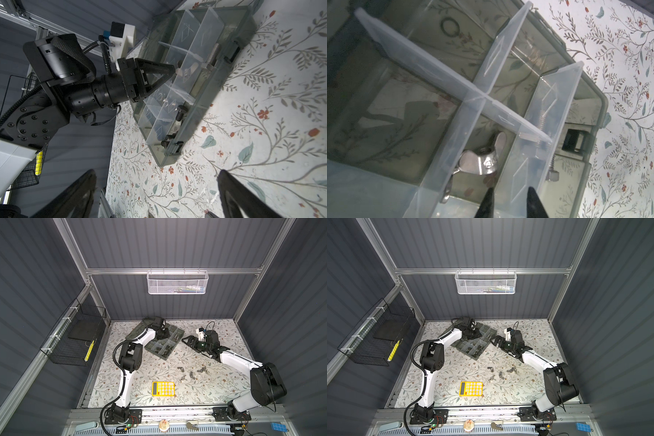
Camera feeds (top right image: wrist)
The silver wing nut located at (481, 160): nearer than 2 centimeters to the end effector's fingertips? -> No.
